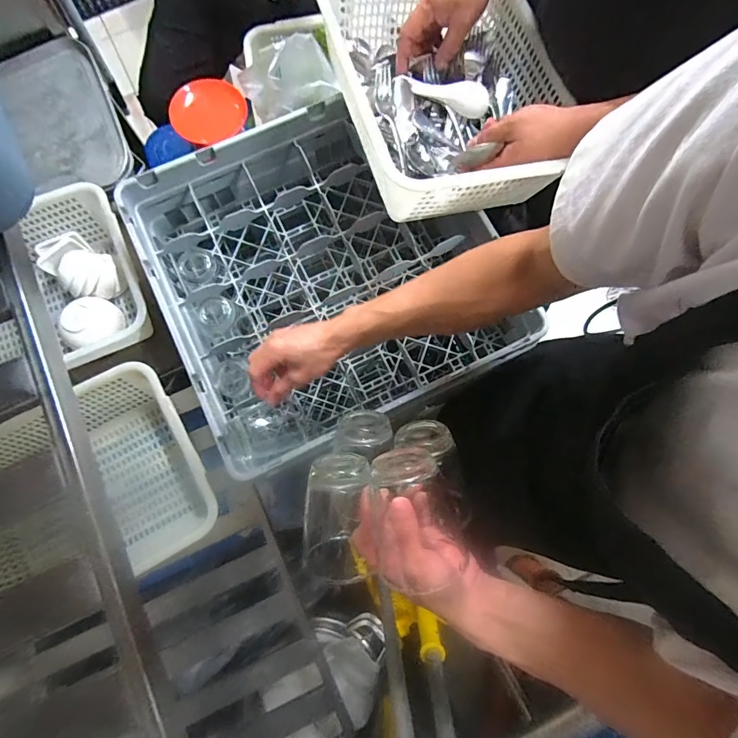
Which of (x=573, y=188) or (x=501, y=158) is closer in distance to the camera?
(x=573, y=188)

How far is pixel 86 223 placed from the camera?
756 millimetres

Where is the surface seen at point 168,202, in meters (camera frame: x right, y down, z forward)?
(-0.338, -0.280, 0.678)

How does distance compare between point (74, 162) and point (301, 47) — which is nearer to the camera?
point (301, 47)

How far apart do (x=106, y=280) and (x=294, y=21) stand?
2.536 ft

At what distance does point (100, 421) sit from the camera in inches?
28.14

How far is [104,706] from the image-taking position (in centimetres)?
25.5

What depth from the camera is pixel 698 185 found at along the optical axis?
199 mm

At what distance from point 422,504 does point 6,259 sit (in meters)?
0.420

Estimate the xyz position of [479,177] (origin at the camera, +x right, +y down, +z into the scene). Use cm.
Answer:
(12.8, -22.2, 47.5)

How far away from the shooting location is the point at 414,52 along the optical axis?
59.0 centimetres

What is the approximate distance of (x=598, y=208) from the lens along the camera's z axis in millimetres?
274

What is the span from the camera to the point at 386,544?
14.01 inches

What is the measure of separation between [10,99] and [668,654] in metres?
1.337

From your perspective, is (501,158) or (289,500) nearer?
(501,158)

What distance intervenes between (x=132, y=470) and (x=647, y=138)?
0.815 metres

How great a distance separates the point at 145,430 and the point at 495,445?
24.07 inches

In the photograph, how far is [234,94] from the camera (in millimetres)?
909

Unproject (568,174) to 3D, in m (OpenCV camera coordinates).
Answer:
(0.155, -0.150, 0.317)

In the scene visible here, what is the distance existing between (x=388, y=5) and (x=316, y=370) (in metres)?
0.578

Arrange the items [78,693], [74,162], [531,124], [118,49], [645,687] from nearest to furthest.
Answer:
[78,693], [645,687], [531,124], [74,162], [118,49]

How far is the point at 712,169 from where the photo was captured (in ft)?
0.625

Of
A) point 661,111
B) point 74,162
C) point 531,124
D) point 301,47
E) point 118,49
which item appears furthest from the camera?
point 118,49
